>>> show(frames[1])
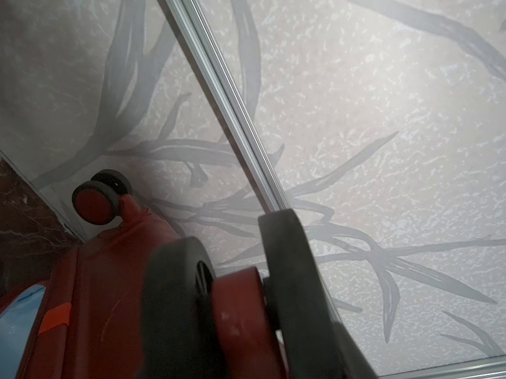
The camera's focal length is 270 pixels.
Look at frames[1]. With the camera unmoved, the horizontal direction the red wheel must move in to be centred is right.
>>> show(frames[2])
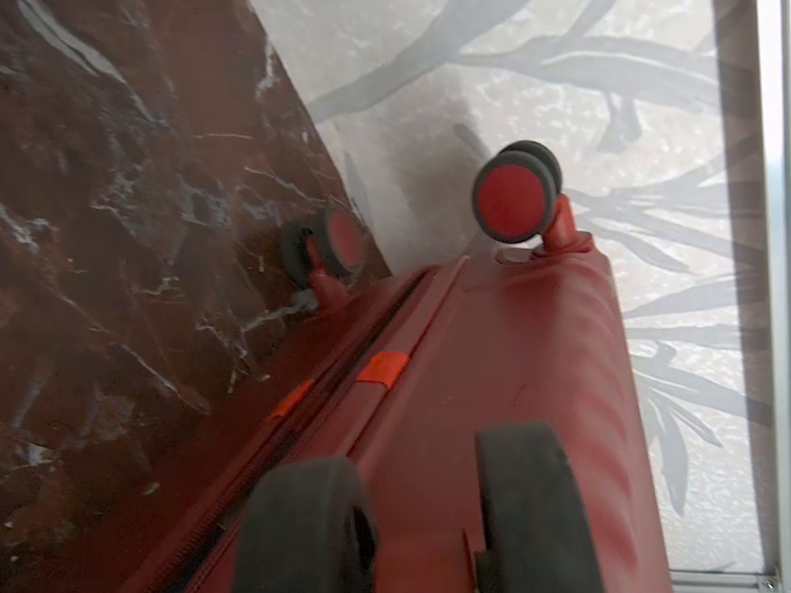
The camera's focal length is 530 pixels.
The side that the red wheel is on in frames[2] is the right.
